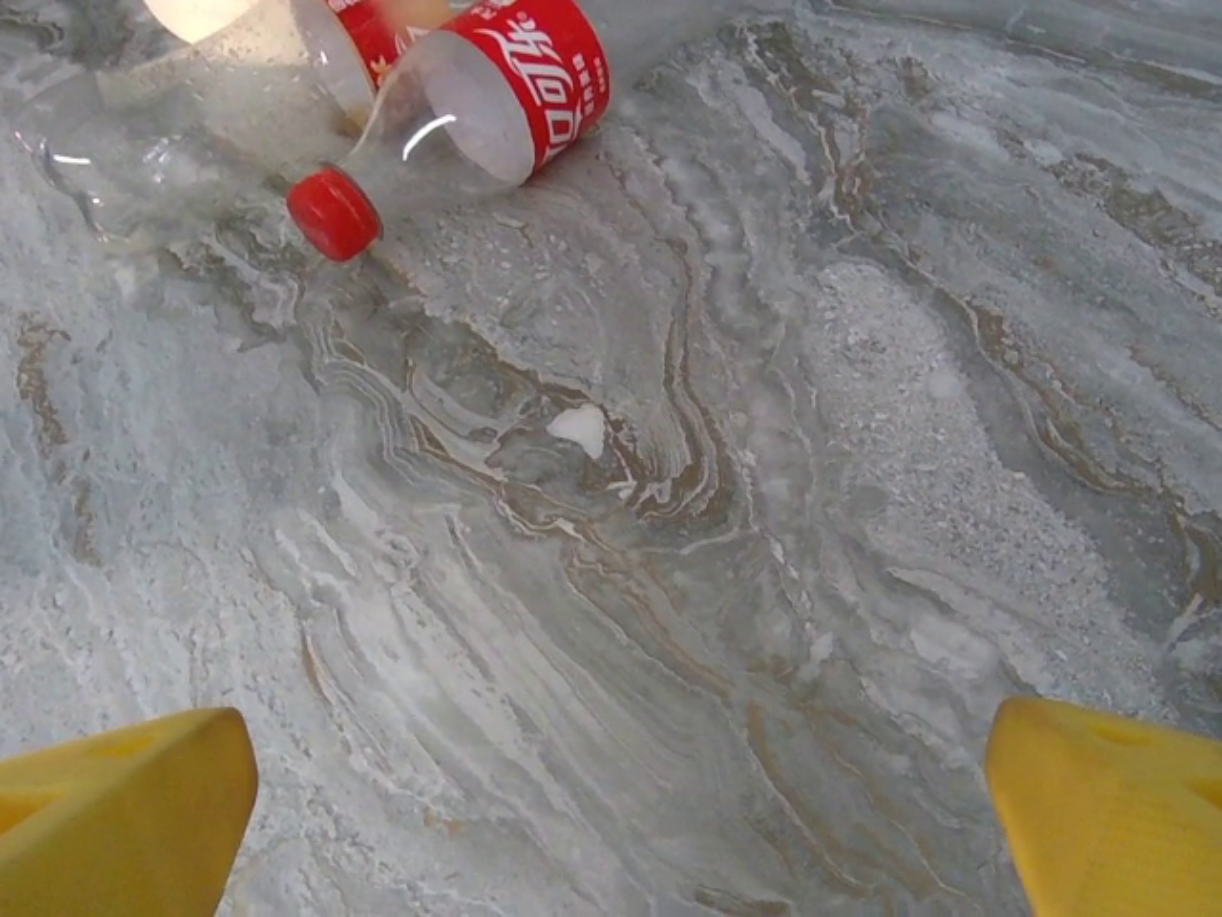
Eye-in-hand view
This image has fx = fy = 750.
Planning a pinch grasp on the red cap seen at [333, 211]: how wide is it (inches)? Somewhere near 1.0 inches.
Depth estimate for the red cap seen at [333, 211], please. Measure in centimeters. 26.2 centimeters or so.
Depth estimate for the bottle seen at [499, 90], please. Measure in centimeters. It's about 27.3 centimeters away.
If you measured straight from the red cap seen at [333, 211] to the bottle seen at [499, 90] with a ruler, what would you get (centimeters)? They're about 7.5 centimeters apart.
